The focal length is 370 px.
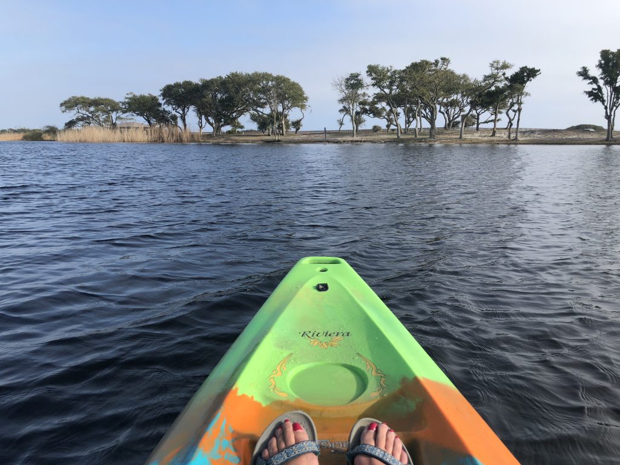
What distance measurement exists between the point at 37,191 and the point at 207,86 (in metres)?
58.5

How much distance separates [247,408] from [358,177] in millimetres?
17322

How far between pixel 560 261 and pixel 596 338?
8.89ft

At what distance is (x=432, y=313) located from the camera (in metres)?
4.55

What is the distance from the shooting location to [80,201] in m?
11.5

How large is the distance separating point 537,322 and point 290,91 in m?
61.7

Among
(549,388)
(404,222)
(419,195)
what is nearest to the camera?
(549,388)

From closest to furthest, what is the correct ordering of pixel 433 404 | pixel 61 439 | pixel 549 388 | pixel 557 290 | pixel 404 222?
pixel 433 404, pixel 61 439, pixel 549 388, pixel 557 290, pixel 404 222

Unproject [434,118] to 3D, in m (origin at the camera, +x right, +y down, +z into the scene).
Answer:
(17.83, -16.36, 53.59)

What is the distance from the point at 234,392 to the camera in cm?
230

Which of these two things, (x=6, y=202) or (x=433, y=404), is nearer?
(x=433, y=404)

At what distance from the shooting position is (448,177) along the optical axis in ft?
58.9

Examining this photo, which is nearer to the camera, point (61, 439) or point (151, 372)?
point (61, 439)

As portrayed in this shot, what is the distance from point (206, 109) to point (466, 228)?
223 feet

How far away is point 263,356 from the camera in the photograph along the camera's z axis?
8.96 ft

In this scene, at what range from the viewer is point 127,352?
3668mm

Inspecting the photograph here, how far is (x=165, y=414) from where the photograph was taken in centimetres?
287

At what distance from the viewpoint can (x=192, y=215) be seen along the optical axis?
995 cm

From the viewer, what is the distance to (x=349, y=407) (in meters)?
2.30

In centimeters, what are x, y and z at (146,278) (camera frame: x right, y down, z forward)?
(-240, 68, 551)

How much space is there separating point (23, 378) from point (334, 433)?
112 inches

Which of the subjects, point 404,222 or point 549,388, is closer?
point 549,388

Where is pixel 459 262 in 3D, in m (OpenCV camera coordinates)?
(2.54, 0.51, 6.36)
